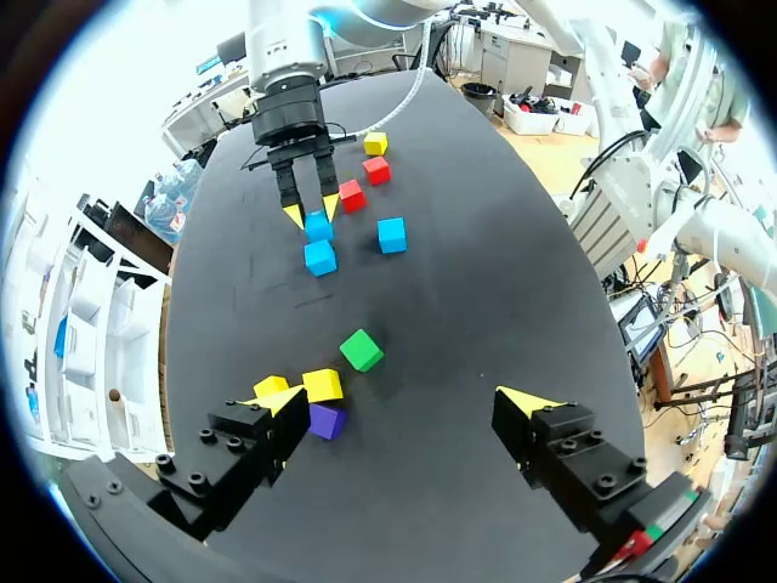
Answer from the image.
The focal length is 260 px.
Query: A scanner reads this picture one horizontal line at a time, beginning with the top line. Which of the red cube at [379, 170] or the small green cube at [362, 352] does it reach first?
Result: the red cube
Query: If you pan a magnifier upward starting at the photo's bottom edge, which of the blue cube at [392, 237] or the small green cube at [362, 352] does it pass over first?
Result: the small green cube
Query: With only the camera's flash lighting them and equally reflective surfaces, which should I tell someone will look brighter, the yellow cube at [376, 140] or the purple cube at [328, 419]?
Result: the purple cube
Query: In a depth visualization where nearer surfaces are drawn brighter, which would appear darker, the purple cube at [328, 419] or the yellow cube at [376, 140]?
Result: the yellow cube
